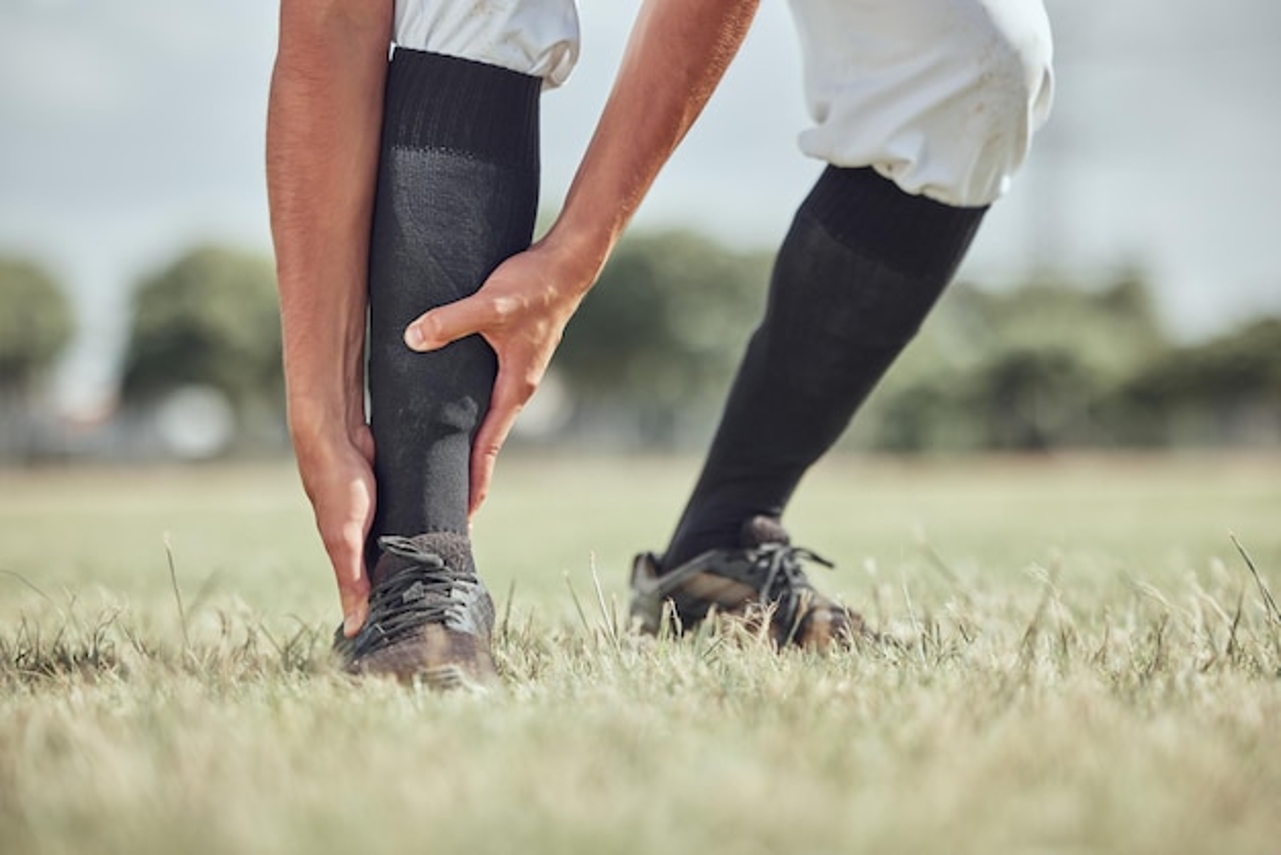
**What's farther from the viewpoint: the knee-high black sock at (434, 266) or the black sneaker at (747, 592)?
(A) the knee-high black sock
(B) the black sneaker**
(B) the black sneaker

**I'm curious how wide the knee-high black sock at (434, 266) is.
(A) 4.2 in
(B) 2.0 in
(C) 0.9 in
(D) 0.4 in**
(A) 4.2 in

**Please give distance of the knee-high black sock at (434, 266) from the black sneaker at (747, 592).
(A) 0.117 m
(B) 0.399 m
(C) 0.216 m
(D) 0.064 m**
(B) 0.399 m

